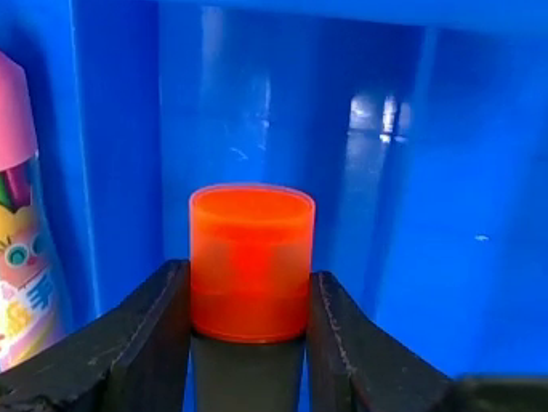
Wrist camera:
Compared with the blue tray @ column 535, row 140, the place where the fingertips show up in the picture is lower.
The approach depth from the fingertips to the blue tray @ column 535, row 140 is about 6cm.
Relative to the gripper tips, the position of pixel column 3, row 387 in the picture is lower.
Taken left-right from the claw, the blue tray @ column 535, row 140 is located 9cm to the right.
